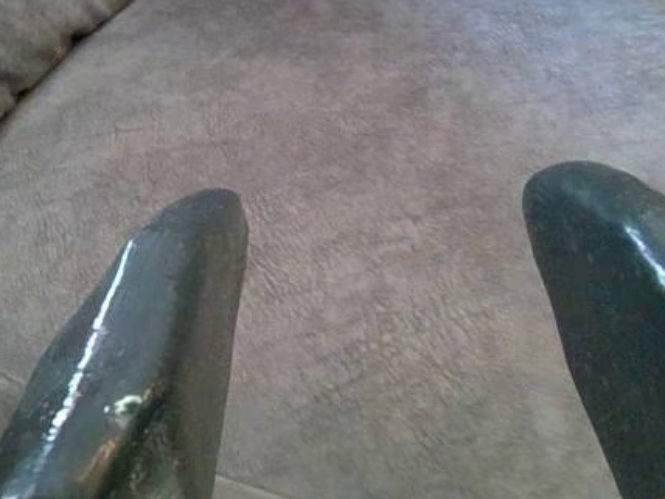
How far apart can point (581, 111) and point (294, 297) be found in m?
0.191

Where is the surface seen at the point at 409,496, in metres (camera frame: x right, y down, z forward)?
(0.030, 0.098, 0.260)

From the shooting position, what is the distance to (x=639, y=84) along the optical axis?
36.3 cm

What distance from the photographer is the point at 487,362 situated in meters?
0.262

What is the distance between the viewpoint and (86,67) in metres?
0.336

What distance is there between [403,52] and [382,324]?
0.570 feet

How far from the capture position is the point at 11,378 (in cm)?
26.3

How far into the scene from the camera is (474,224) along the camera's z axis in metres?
0.286

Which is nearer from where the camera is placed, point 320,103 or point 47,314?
point 47,314

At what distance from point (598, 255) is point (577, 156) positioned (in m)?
0.256

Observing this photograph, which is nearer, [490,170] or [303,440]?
[303,440]

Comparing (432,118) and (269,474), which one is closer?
(269,474)

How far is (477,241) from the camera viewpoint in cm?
28.2

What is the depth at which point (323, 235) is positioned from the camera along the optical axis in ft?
0.913

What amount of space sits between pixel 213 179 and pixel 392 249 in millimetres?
89

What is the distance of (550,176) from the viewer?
3.69 inches

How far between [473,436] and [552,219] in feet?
0.602

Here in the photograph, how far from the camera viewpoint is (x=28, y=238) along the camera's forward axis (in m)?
0.273

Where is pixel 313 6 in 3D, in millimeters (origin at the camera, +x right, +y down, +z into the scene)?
(-12, -154, 385)

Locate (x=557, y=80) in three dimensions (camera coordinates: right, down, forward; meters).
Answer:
(0.126, -0.096, 0.354)

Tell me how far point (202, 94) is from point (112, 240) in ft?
0.318
